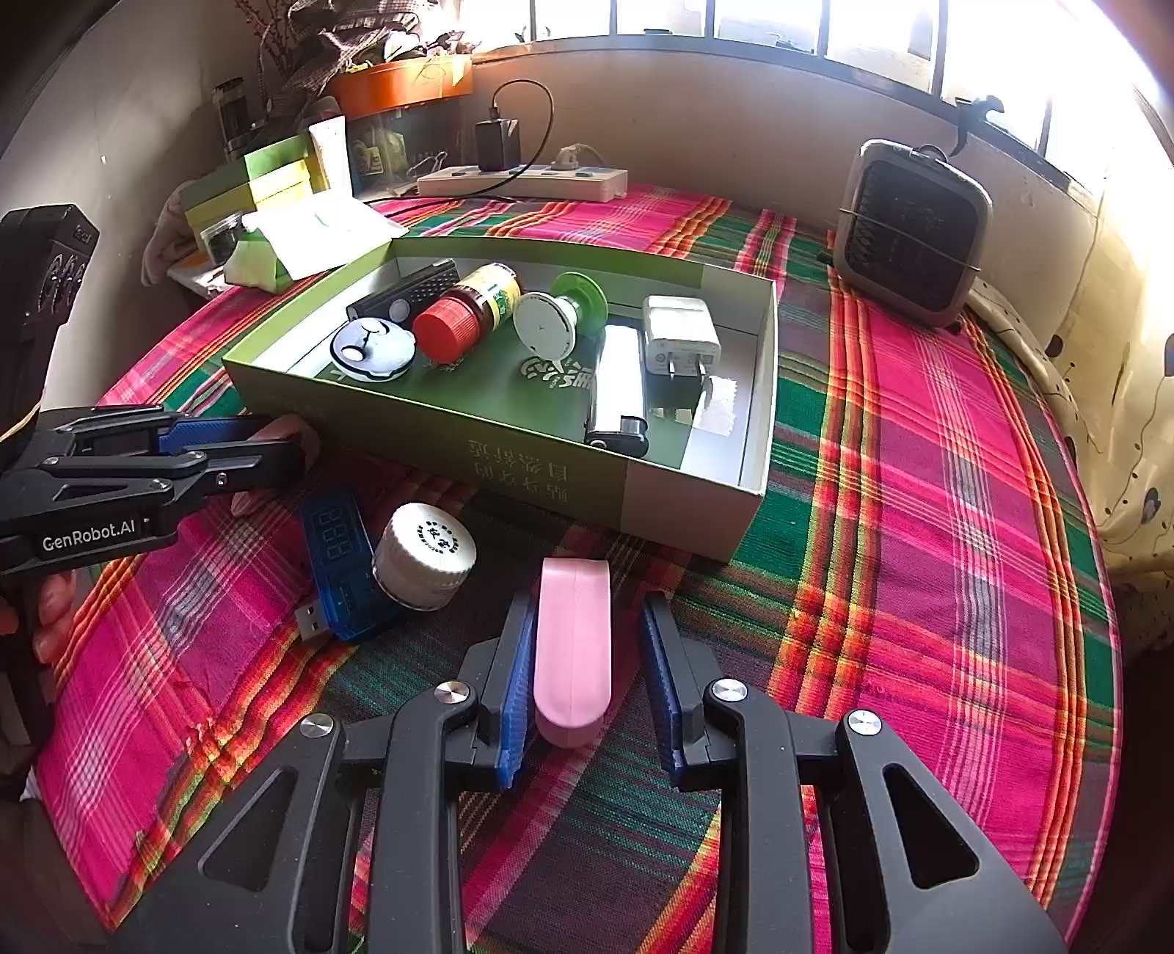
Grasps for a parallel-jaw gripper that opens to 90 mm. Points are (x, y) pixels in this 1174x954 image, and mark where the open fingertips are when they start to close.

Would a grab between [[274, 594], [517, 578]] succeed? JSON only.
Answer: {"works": true}

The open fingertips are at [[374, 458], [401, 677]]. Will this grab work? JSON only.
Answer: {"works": false, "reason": "slips"}

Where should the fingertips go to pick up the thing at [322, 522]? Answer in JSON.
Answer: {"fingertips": [[320, 488], [475, 633]]}

